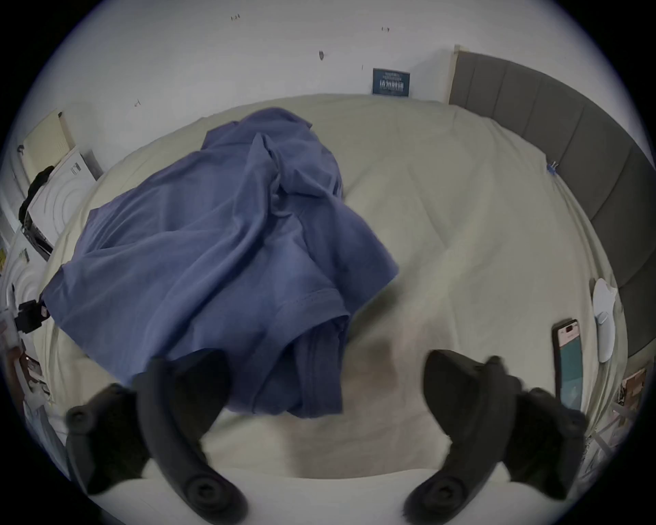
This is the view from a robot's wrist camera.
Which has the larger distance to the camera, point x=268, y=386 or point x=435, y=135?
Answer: point x=435, y=135
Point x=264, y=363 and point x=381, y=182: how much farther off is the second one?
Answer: 12 centimeters
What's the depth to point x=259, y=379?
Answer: 7 centimeters
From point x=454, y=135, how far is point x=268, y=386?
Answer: 47 centimeters
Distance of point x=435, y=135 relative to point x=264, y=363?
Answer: 41 centimeters
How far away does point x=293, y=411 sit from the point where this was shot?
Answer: 7 centimeters
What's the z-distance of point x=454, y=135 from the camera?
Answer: 28 centimeters
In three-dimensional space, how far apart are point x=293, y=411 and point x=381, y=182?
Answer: 21 centimeters
